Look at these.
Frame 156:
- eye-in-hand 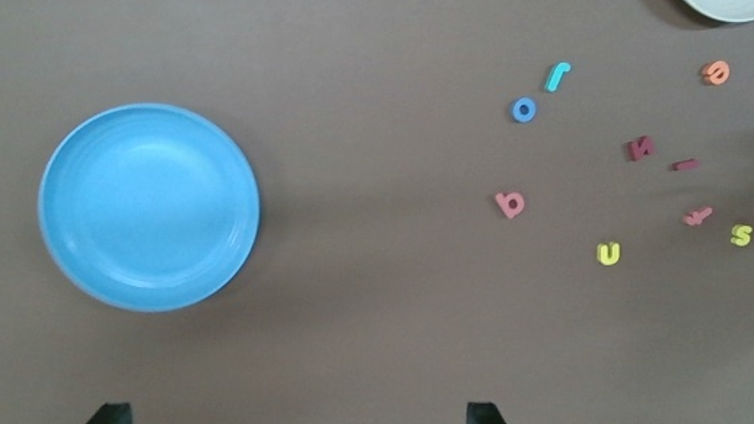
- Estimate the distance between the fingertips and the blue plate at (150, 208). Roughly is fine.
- approximately 42 cm
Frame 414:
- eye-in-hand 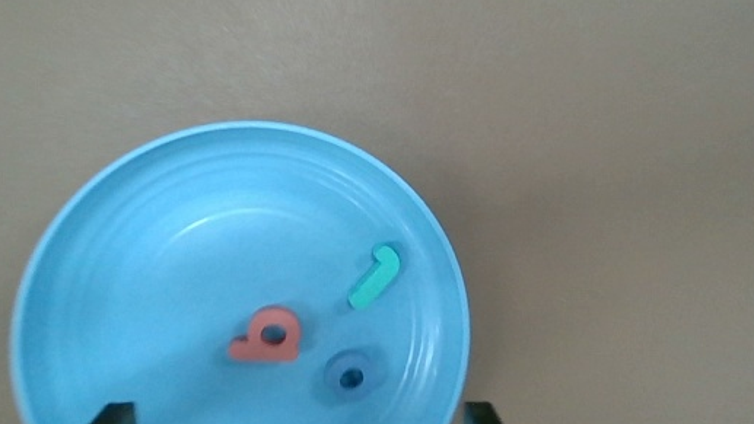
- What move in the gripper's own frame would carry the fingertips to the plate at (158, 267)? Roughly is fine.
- left: 7 cm, up: 2 cm, forward: 10 cm
